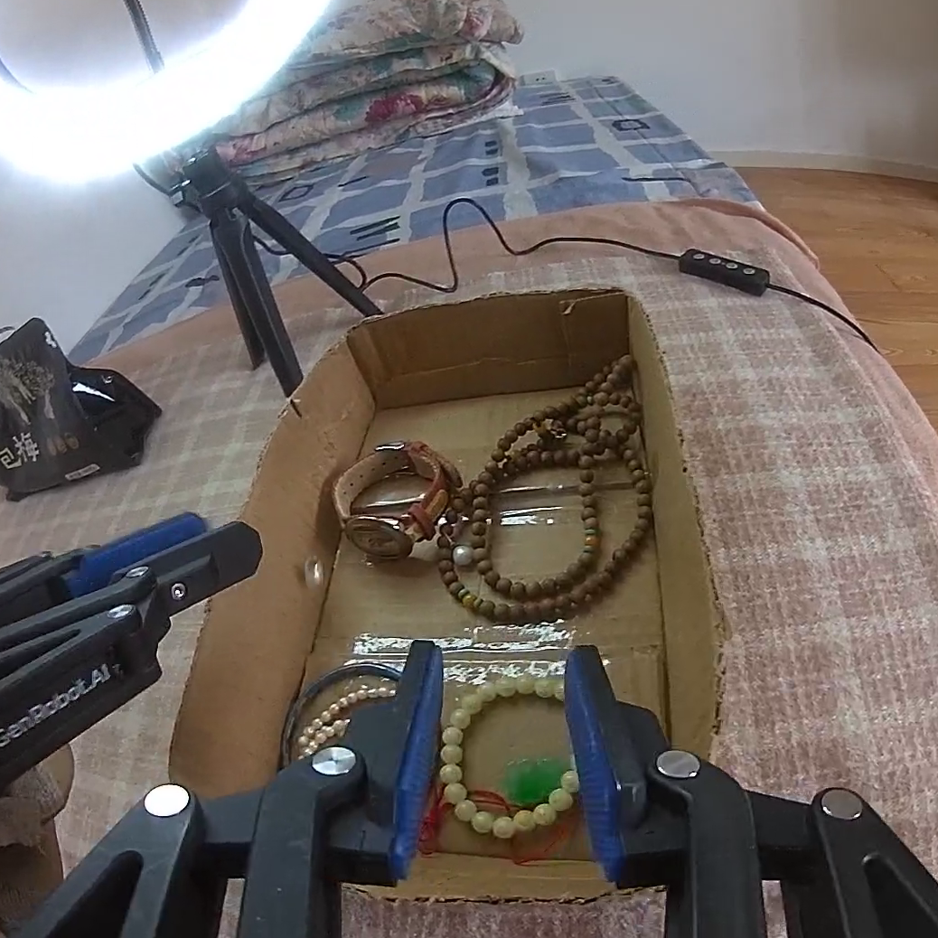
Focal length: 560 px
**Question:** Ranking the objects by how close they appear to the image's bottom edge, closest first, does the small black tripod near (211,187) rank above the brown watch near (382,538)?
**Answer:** no

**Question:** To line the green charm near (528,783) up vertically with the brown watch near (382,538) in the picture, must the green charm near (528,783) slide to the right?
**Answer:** no

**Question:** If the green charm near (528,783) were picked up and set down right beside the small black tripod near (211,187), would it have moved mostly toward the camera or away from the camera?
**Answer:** away from the camera

